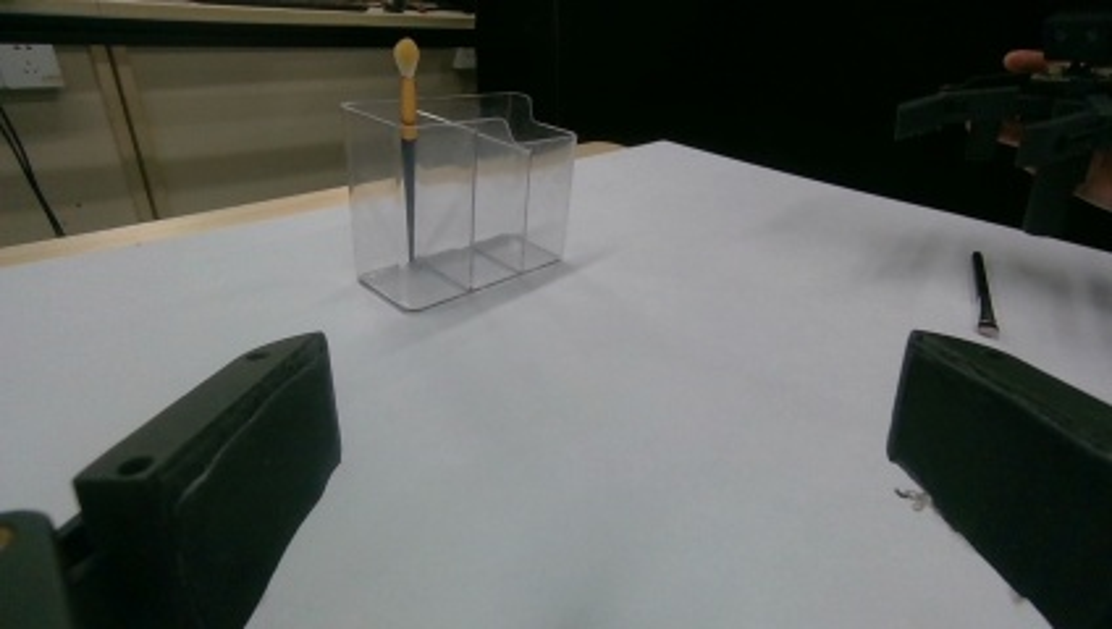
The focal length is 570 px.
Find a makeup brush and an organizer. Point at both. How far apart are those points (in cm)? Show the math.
Makeup brush: at (407, 56), depth ≈ 23.3 cm
Organizer: at (460, 190), depth ≈ 29.9 cm
Offset across the image ≈ 4.2 cm
Depth offset = 29.9 − 23.3 = 6.6 cm
Total distance = √(offset across the image² + depth offset²) = √(4.2² + 6.6²) = 7.8 cm
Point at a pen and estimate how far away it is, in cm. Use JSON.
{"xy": [987, 318], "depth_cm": 36.3}
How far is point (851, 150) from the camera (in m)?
1.096
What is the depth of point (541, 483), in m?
0.215
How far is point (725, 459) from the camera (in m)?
0.236
